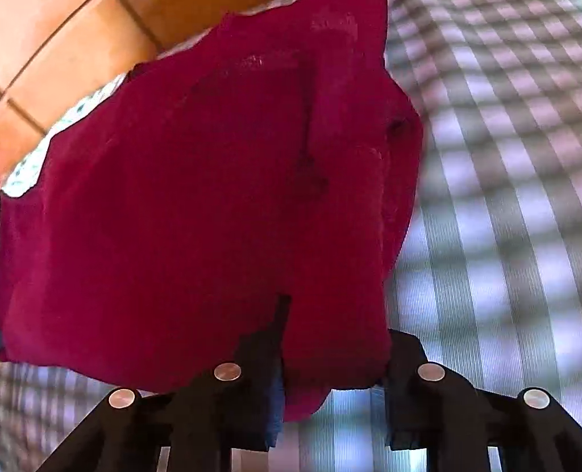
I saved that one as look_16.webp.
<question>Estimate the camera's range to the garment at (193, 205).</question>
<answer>155 mm.</answer>
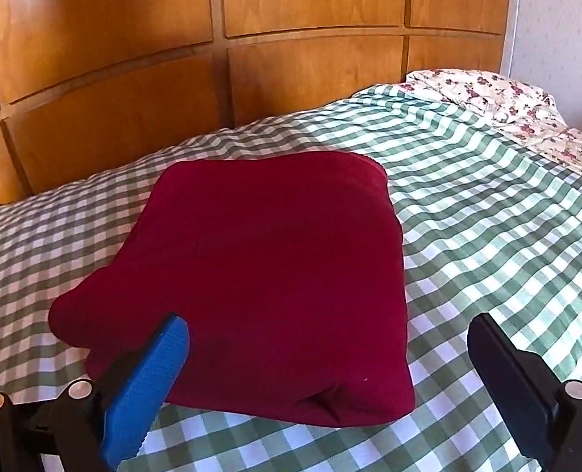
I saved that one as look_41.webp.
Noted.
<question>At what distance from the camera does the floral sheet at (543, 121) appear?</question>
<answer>575 mm.</answer>
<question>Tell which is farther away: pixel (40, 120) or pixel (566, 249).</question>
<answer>Pixel (40, 120).</answer>
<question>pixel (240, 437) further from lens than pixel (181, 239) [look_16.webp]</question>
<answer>No.</answer>
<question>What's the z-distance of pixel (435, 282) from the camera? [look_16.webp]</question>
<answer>132 mm.</answer>
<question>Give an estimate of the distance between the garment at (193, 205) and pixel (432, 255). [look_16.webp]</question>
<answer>106 mm.</answer>
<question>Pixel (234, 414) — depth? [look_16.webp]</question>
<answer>70 mm.</answer>
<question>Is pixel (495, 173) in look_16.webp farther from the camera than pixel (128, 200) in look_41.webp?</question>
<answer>No.</answer>
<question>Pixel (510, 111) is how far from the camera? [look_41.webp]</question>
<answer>573 mm.</answer>
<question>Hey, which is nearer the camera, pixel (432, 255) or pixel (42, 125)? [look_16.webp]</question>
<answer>Pixel (432, 255).</answer>
